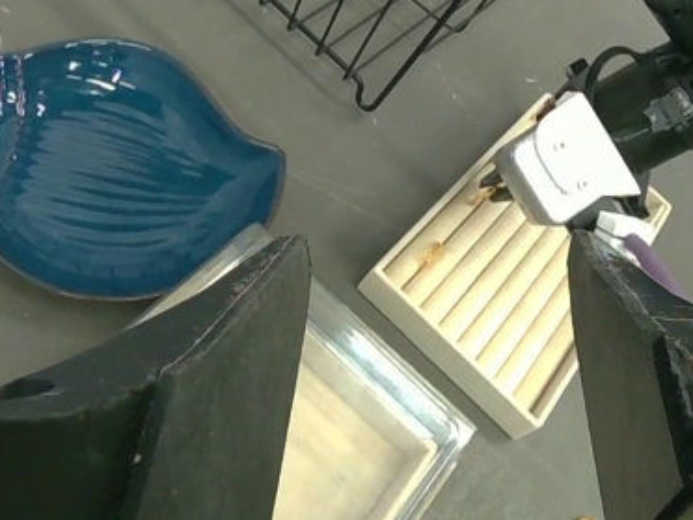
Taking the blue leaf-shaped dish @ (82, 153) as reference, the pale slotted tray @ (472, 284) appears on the right side in the photo.
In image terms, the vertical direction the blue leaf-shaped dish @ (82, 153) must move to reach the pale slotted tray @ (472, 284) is down.
